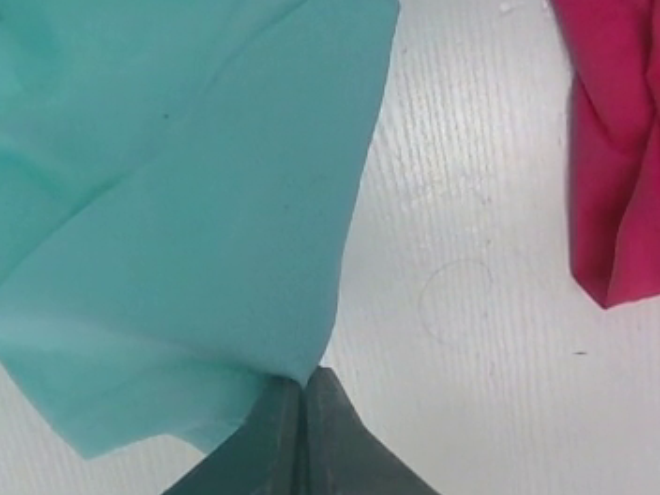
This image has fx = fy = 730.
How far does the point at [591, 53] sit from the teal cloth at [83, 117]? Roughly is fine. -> 199 mm
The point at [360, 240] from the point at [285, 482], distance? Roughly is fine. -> 232 mm
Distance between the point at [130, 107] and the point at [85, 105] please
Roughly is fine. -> 17 mm
